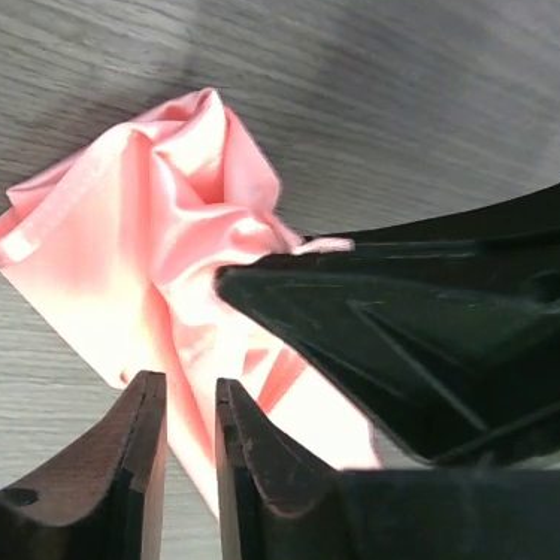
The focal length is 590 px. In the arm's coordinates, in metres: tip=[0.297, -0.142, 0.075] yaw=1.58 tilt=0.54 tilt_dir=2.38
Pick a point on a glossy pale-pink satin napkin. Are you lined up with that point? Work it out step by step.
Glossy pale-pink satin napkin: pixel (115, 239)
Where the gripper would land: (133, 310)
Gap right in the picture ≈ -0.005 m
Gap up in the picture ≈ 0.024 m
Picture right, in the arm's axes = (cos(yaw), sin(yaw)) = (cos(1.58), sin(1.58)) = (-0.009, 1.000)
Picture up, in the arm's axes = (-sin(yaw), cos(yaw)) = (-1.000, -0.009)
Move = gap right × picture right + gap up × picture up = -0.005 × (-0.009, 1.000) + 0.024 × (-1.000, -0.009) = (-0.024, -0.005) m
Target = tip + move = (0.297, -0.142) + (-0.024, -0.005) = (0.273, -0.147) m
Length of the move = √((-0.024)² + (-0.005)²) = 0.025 m
Lined up (within 0.02 m)? 0.025 ≥ 0.02, so no
